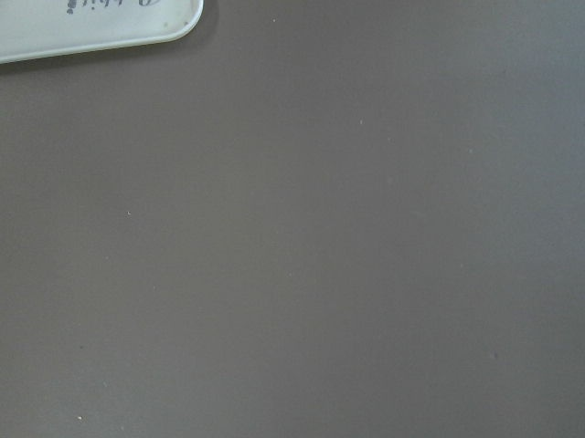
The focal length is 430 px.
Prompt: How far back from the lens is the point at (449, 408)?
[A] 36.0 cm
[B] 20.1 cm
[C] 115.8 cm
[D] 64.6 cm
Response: [A] 36.0 cm

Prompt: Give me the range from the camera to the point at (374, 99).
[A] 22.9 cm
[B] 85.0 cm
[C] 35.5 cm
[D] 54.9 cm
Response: [C] 35.5 cm

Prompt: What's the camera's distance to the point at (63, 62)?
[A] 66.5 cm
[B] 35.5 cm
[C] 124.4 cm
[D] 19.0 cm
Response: [B] 35.5 cm

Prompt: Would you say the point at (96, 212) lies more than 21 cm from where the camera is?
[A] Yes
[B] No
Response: [A] Yes

